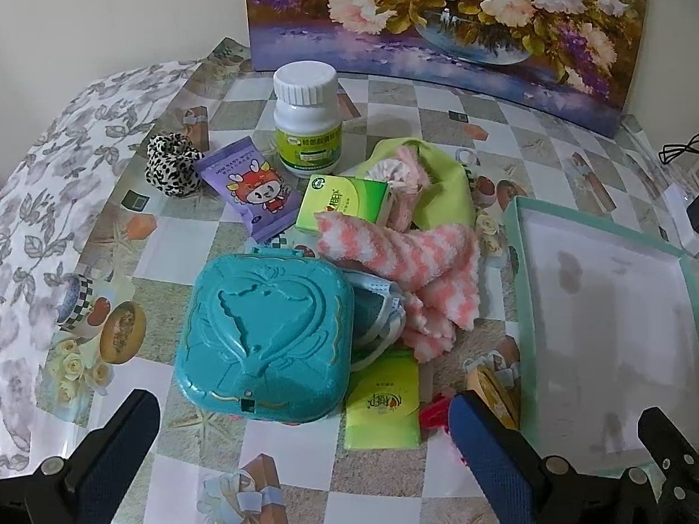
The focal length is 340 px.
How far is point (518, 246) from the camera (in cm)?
23.6
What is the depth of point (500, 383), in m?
0.20
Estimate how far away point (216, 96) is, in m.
0.40
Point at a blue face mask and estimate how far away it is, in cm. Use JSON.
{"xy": [379, 311], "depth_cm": 17.4}
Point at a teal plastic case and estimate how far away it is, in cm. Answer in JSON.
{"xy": [265, 336], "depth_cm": 15.3}
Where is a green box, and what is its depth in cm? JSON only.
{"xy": [343, 200], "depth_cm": 24.4}
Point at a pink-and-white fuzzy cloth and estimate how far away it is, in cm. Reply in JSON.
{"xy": [415, 264], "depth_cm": 20.3}
